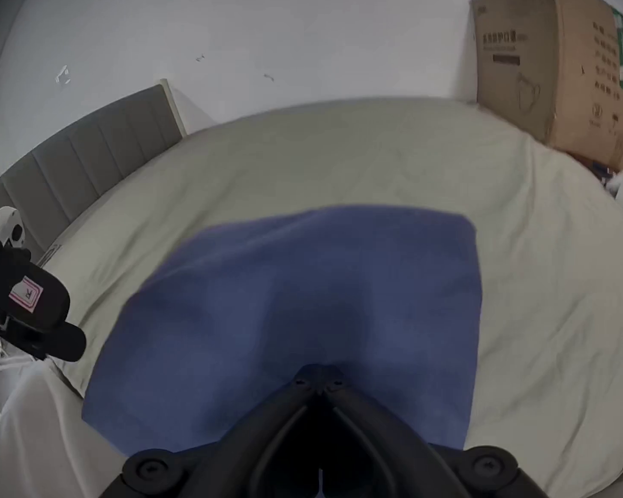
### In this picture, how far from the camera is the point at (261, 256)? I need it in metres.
0.190 metres.

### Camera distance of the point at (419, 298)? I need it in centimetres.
It's 14.3 centimetres away.

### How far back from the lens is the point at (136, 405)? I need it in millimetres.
The point at (136, 405) sits about 114 millimetres away.

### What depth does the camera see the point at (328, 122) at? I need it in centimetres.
The point at (328, 122) sits about 54.9 centimetres away.

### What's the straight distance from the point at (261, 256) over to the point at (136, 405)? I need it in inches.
Just about 5.8 inches.

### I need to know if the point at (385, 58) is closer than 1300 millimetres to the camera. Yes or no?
yes

